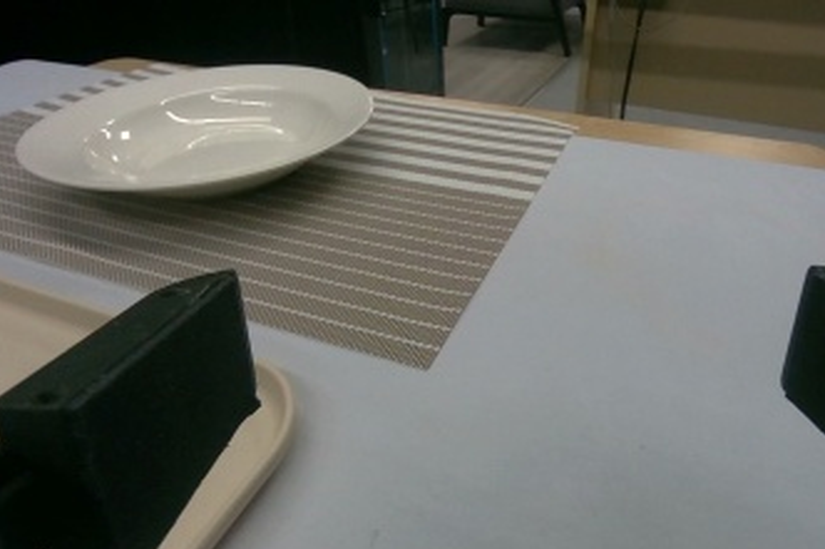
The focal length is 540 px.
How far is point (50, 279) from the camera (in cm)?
27.0
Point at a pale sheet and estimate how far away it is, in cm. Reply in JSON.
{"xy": [649, 373], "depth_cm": 21.8}
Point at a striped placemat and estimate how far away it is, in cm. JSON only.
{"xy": [364, 249], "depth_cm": 29.0}
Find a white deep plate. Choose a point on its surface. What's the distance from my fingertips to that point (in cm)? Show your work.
Where the fingertips would meet: pixel (521, 329), depth ≈ 11.2 cm
White deep plate: pixel (190, 122), depth ≈ 40.2 cm
Forward = object depth - fingertip depth = 40.2 - 11.2 = 29.0 cm
Right of the fingertips ≈ -22.5 cm
Down from the fingertips ≈ -13.8 cm
Straight-line distance = √(forward² + right² + down²) = √(29.0² + (-22.5)² + (-13.8)²) = 39.2 cm
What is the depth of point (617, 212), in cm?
32.1
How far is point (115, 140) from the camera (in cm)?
36.2
